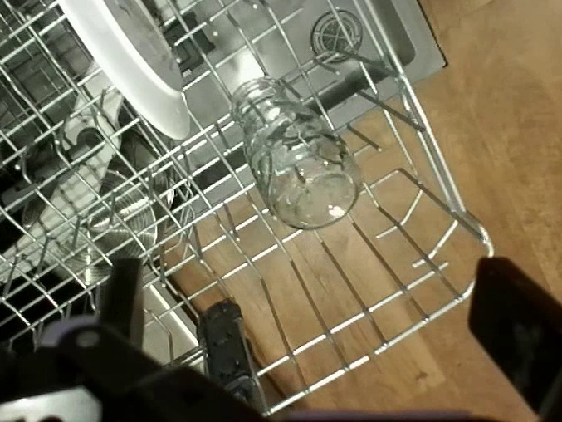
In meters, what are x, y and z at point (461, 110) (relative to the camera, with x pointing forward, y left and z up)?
(1.321, -0.364, 0.207)

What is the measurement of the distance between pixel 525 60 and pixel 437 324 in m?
0.64

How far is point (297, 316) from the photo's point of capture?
1.45 metres

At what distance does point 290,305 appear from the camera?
1.43 m

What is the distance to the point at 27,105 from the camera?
1.921 ft

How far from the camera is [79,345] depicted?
0.11m

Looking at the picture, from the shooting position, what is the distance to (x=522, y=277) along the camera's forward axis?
0.504 feet

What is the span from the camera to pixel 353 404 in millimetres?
1620

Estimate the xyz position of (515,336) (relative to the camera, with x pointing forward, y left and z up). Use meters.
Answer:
(0.149, -0.053, -0.029)

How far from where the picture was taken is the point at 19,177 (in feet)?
1.93

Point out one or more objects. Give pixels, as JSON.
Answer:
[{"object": "glass jar", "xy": [297, 159]}]

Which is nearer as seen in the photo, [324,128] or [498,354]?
[498,354]

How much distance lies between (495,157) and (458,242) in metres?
0.20

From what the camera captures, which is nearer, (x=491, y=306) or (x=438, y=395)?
(x=491, y=306)

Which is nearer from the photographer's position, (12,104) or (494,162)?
(12,104)

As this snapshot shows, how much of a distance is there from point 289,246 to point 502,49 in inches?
22.98

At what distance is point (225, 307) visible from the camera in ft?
2.28

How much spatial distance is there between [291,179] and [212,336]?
25.5 cm
